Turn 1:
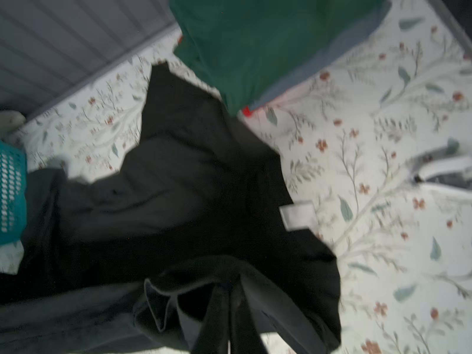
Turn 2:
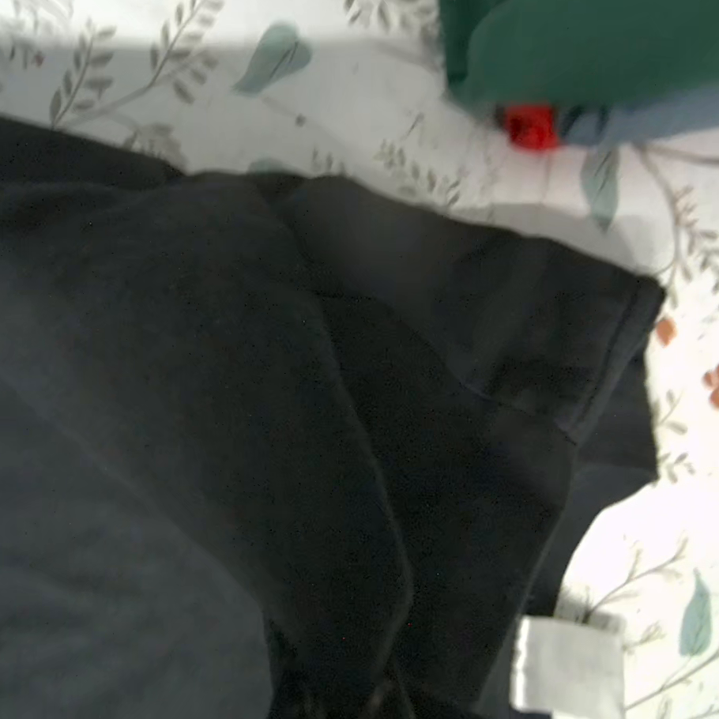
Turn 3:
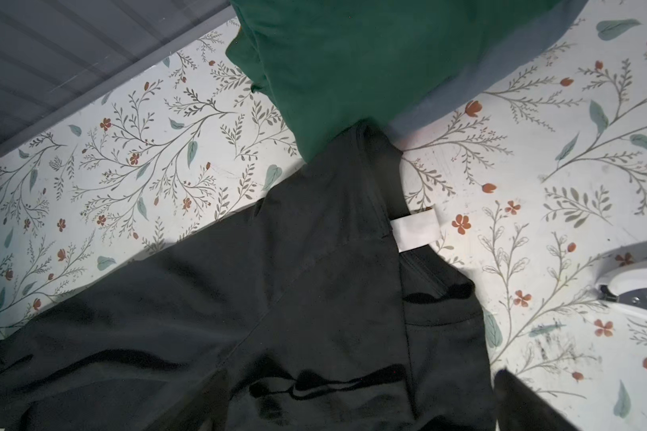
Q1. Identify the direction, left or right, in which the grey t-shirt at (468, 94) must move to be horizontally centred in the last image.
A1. left

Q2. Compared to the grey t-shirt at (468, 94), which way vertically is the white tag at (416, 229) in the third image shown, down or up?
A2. down

